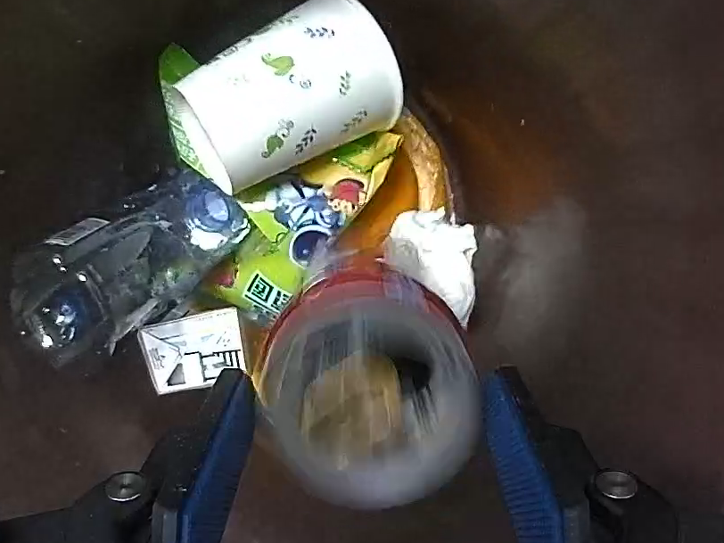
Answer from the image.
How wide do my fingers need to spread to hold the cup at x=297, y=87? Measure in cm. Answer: about 5.9 centimetres
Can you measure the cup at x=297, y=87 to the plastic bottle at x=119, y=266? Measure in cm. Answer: about 10.3 centimetres
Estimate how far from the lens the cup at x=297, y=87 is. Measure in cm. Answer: about 21.3 centimetres
